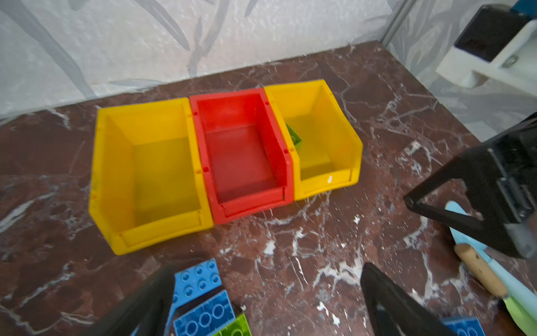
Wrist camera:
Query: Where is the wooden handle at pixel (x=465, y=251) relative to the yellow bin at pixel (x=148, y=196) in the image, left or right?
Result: right
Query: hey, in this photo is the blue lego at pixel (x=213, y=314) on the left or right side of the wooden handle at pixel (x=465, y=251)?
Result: left
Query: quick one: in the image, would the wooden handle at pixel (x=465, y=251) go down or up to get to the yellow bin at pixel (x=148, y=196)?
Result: up
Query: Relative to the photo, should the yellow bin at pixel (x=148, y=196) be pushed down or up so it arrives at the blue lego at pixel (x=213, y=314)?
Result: down
